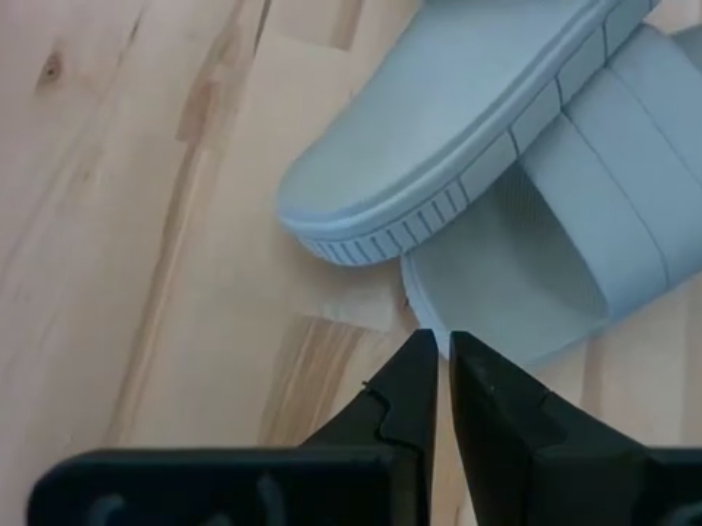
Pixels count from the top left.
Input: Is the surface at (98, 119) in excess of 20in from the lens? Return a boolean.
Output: False
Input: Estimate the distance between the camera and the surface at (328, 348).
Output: Around 9in.
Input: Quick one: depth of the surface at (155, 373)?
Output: Around 9in.
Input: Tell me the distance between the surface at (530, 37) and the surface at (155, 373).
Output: Around 8in.
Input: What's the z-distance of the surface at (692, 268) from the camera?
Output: About 7in from the camera.
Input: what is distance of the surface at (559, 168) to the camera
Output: The surface at (559, 168) sits about 7in away.
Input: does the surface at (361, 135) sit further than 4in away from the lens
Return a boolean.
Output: True
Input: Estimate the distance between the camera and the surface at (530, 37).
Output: It's roughly 6in from the lens.
